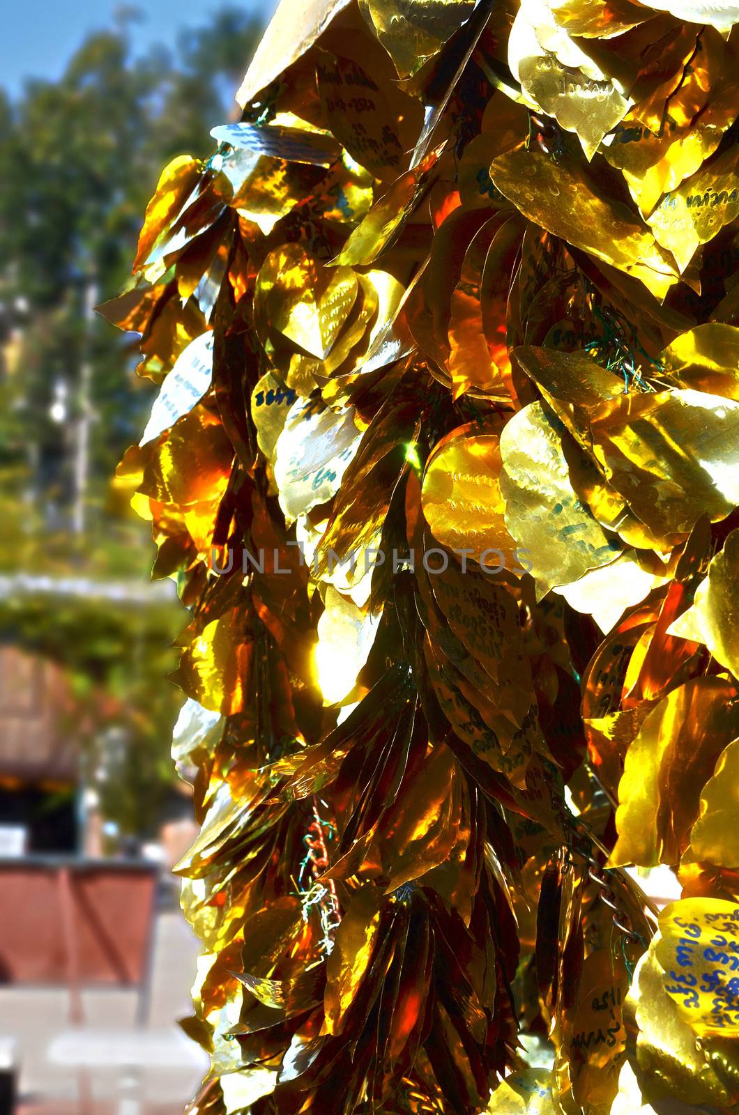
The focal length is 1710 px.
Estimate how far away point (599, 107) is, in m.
0.843
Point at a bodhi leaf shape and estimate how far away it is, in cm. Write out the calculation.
Position in the image: (547, 503)
Edge pixels: (518, 412), (574, 579)
Size in pixels = √((574 − 518)² + (579 − 412)²) = 176 px
Real size ≈ 8.5 cm
Distance from the camera = focal length × real size / size in pixels = 1710 × 8.5 / 176 = 82.6 cm
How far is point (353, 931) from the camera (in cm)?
102.4
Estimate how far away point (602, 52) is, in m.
0.853
